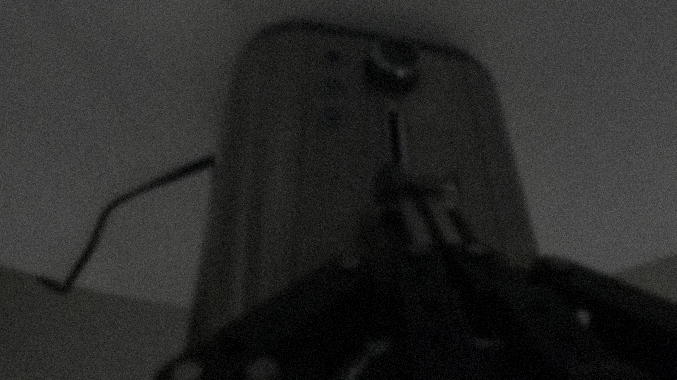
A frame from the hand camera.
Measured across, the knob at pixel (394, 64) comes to 0.026m.
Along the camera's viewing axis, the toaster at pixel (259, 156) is 0.198m out.
